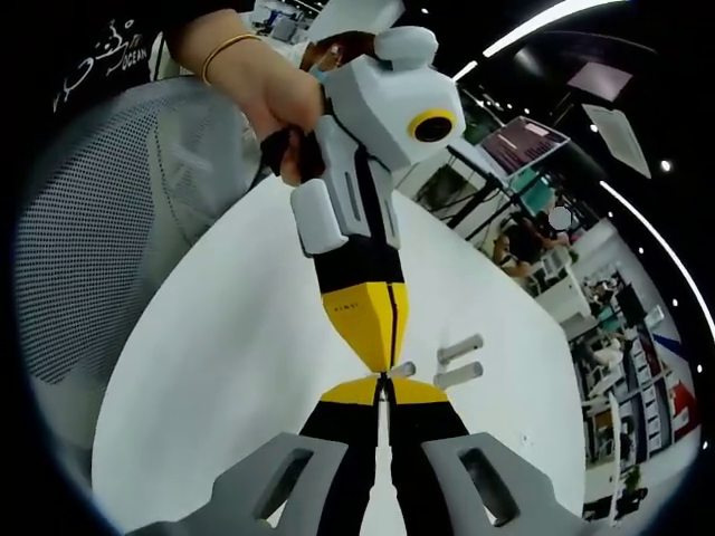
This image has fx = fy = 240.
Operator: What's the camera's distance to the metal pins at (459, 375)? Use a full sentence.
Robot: From the lens, the metal pins at (459, 375) is about 24.9 centimetres away.
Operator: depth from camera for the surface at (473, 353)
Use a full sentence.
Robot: The z-distance from the camera to the surface at (473, 353) is 35.0 centimetres.
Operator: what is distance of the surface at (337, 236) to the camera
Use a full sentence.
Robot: The range from the camera to the surface at (337, 236) is 9.4 centimetres.
